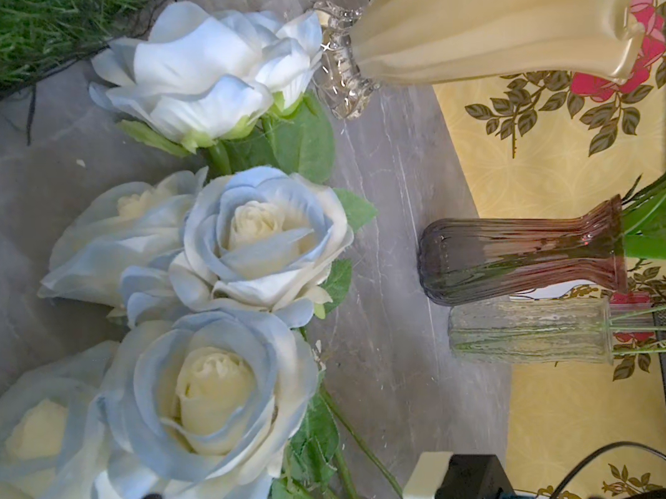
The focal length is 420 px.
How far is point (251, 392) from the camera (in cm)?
15.5
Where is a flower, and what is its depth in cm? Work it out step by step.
Pixel: (211, 383)
Endpoints: (109, 369), (284, 446)
Apparent size = √((284 - 109)² + (446 - 369)²) = 191 px
Physical size ≈ 6.8 cm
Distance from the camera = focal length · physical size / apparent size = 420 · 6.8 / 191 = 15.0 cm
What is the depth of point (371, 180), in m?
0.425
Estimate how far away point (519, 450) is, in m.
0.856
